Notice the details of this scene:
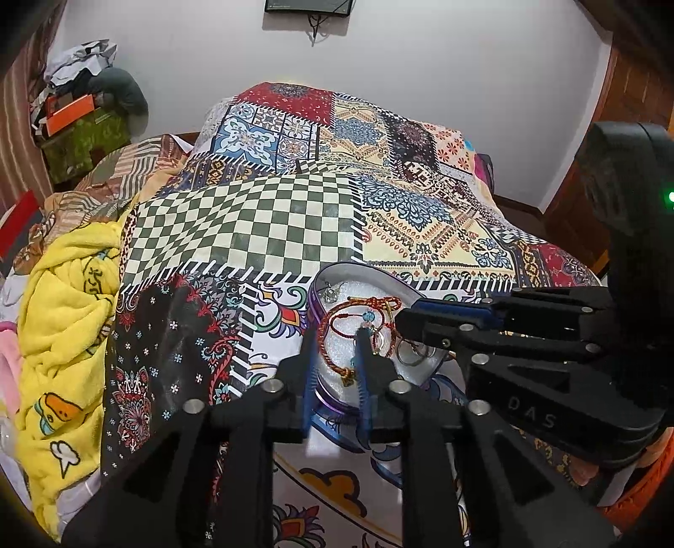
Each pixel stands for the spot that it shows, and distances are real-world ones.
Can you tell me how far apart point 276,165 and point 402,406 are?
18.17 inches

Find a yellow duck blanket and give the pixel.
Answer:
[63,304]

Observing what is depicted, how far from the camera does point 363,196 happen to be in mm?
248

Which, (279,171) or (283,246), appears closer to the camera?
(283,246)

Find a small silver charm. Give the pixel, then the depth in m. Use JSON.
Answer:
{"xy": [331, 292], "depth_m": 0.172}

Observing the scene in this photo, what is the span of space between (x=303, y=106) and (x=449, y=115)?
1136 mm

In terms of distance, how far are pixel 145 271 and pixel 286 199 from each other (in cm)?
15.3

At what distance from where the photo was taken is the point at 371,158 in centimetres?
52.9

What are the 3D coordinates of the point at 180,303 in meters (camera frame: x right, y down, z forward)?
(-0.115, 0.023, 0.162)

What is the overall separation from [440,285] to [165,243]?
26.7cm

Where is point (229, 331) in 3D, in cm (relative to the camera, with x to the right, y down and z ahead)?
(-7.4, 4.0, 16.3)

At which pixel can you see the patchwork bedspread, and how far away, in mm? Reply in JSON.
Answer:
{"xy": [261, 227], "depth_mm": 207}

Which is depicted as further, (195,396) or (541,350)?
(195,396)

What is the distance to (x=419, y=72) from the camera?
1028 millimetres

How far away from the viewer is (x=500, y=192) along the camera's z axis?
65.32 inches

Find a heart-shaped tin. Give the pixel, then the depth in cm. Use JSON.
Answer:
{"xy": [362, 274], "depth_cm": 18.1}

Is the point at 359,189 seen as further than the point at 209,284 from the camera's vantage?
Yes

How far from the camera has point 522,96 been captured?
3.394 ft

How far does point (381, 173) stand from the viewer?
0.508 meters

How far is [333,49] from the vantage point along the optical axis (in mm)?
936

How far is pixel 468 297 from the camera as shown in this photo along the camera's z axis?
0.695ft
